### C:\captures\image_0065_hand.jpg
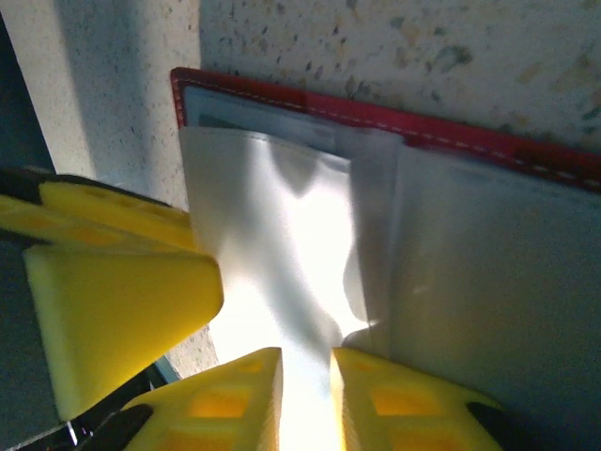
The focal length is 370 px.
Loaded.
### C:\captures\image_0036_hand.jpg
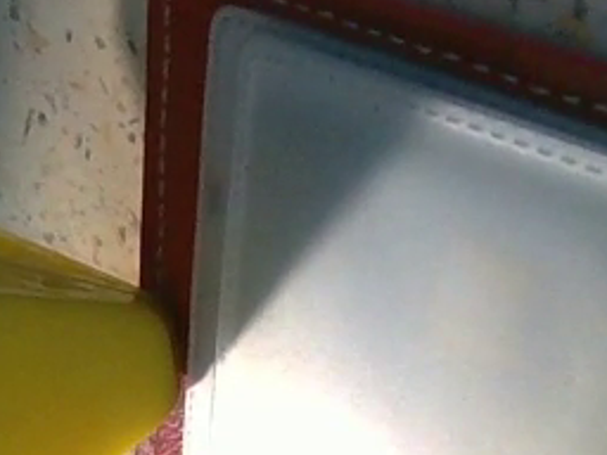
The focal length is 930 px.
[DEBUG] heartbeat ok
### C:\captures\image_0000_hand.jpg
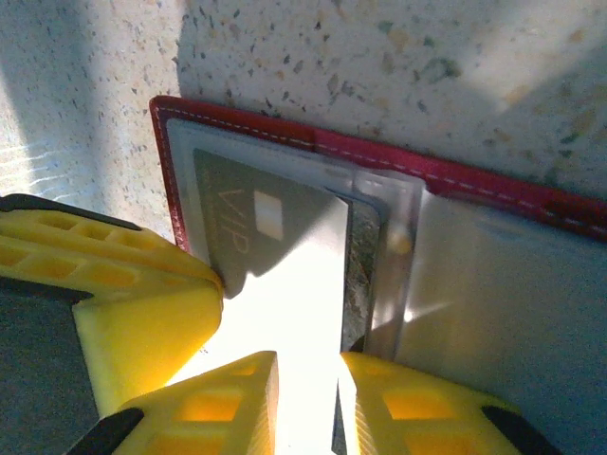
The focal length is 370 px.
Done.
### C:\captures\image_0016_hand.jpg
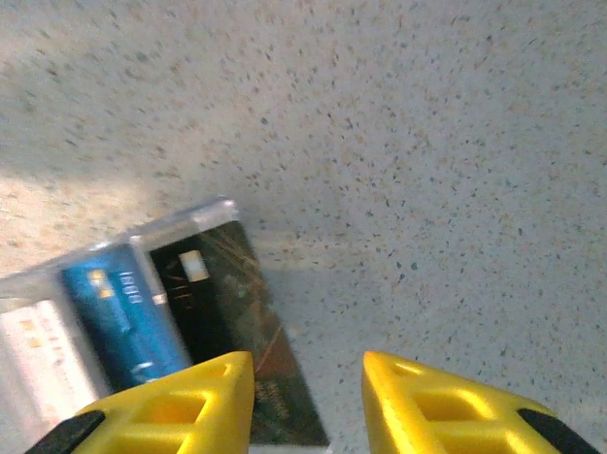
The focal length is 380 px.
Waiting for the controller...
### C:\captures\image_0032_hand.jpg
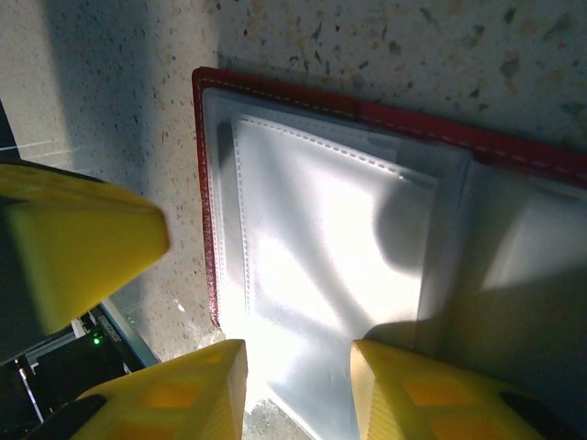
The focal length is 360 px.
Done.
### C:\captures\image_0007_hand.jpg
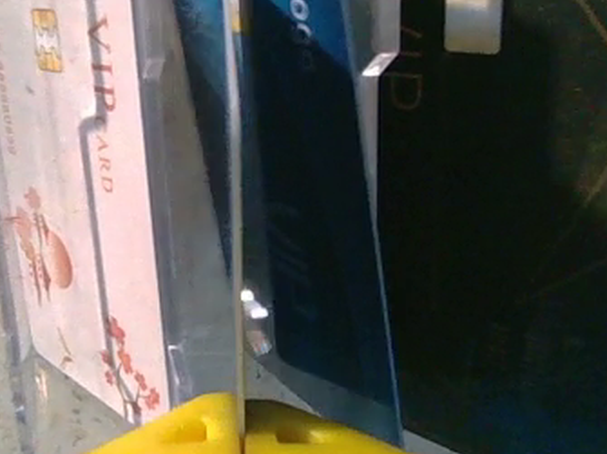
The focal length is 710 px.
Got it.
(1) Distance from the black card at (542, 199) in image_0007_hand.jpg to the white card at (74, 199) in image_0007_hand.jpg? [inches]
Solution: 3.1 in
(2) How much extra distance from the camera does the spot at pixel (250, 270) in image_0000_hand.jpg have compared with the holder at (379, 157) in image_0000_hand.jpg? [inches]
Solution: It's 1.5 in farther away.
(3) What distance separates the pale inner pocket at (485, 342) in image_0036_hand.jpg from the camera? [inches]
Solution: The depth is 3.2 in.
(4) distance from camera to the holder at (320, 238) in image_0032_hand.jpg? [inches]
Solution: 3.4 in from the camera.
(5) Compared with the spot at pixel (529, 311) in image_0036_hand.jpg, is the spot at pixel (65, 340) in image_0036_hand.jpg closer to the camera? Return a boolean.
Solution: false
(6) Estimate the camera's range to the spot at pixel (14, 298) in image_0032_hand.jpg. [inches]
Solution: Close to 3.5 in.
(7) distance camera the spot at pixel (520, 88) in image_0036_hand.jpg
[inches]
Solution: About 3.2 in from the camera.
